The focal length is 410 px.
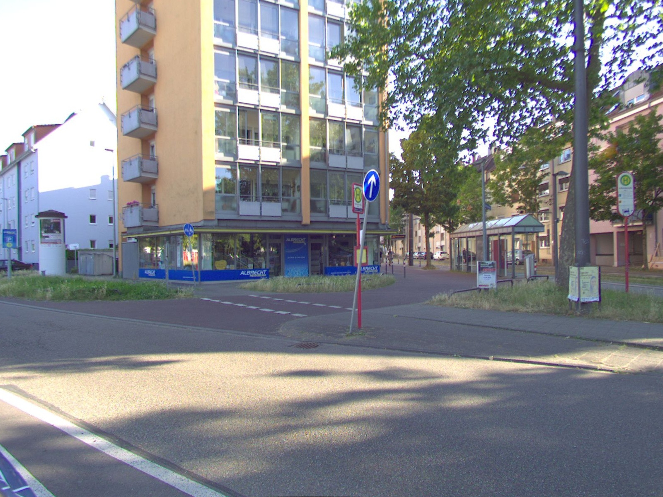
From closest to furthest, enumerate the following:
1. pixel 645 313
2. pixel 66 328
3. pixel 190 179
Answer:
pixel 66 328
pixel 645 313
pixel 190 179

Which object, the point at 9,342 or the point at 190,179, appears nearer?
the point at 9,342

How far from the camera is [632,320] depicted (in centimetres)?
967

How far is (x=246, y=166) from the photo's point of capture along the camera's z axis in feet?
68.0

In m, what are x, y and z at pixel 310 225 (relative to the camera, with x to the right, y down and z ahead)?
(-1.12, -1.18, 22.36)

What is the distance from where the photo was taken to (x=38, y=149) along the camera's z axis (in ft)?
134

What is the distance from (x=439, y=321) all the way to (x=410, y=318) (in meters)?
0.78

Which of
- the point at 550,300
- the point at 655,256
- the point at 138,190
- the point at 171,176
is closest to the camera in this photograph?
the point at 550,300

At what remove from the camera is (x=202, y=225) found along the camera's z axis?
19592 millimetres

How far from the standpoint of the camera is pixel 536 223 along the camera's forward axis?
20773 mm

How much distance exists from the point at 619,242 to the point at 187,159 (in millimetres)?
34531

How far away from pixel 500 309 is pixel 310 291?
7.71 meters

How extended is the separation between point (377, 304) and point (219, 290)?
8042 mm

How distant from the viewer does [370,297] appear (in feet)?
49.2

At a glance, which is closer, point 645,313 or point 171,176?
point 645,313

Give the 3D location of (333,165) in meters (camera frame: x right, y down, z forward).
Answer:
(0.10, -4.48, 22.80)

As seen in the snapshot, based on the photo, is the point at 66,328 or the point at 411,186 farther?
the point at 411,186

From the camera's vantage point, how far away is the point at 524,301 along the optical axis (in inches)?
482

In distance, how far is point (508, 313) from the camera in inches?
435

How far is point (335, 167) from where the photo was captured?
22.9 metres

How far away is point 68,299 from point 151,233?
7629 mm

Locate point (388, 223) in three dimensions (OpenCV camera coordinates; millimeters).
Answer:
(3302, -1438, 24428)

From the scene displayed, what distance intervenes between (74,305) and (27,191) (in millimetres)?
40282
